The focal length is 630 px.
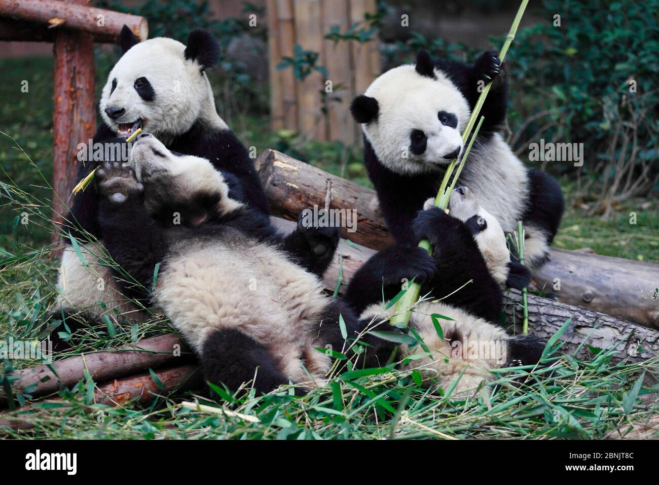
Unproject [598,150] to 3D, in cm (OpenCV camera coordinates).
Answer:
(293, -100, 682)

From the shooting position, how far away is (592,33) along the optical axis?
6301mm

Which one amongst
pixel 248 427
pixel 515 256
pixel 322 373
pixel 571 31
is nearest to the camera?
pixel 248 427

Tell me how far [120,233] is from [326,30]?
5.09 metres

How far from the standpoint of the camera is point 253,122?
863 cm

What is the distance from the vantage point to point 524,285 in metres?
3.60

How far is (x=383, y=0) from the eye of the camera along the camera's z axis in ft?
33.9

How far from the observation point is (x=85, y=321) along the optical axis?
11.0ft

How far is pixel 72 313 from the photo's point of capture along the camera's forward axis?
3.39 m

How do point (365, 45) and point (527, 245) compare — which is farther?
point (365, 45)

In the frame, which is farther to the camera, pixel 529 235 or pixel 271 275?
pixel 529 235

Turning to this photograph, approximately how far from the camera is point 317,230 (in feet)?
11.2

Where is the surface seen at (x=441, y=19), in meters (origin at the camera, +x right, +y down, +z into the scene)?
(2.38, -4.76, 13.34)

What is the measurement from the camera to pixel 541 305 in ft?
11.8

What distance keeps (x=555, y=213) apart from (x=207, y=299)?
2.60 m

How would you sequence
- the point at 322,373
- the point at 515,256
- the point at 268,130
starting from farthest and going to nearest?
1. the point at 268,130
2. the point at 515,256
3. the point at 322,373

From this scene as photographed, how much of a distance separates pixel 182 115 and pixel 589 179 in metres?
4.66

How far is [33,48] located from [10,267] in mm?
8981

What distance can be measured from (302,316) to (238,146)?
1374 millimetres

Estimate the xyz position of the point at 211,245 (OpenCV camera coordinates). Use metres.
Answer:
(-0.60, 0.01, 3.18)

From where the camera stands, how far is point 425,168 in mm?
3936

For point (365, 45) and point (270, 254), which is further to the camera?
point (365, 45)

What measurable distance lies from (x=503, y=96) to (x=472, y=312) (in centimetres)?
159
